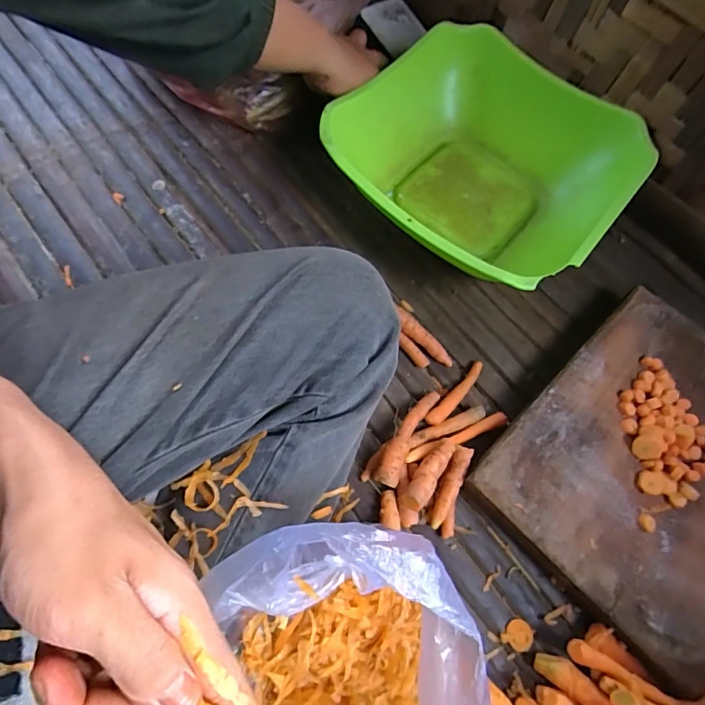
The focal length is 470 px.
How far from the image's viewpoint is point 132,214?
1.643 feet

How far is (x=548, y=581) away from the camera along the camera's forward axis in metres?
0.398

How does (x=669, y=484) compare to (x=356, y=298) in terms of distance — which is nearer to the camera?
(x=356, y=298)

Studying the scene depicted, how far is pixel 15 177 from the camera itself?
50.4cm

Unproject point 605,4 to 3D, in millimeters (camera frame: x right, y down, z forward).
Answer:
(255, -351, 470)

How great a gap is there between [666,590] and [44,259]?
64.4 centimetres

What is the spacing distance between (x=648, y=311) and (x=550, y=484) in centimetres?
21.7

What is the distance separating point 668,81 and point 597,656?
0.528 m

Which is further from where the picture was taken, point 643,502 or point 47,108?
point 47,108

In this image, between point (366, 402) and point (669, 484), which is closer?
point (366, 402)

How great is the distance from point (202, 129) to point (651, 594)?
651mm

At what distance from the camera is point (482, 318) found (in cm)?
49.2

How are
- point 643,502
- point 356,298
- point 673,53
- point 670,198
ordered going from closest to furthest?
point 356,298, point 643,502, point 673,53, point 670,198

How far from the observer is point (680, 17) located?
44.4 cm

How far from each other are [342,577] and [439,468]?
0.161m

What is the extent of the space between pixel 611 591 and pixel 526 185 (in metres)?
0.430

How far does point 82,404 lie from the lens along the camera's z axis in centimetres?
26.8

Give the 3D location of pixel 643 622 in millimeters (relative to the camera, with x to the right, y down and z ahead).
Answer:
(228, 211, 365)

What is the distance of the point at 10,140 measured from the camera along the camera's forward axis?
528 mm

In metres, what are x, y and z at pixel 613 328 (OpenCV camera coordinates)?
(0.256, -0.023, 0.458)

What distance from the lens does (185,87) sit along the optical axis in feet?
1.715

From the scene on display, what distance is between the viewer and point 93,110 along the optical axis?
552 mm

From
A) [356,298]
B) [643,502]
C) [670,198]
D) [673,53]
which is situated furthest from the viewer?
[670,198]
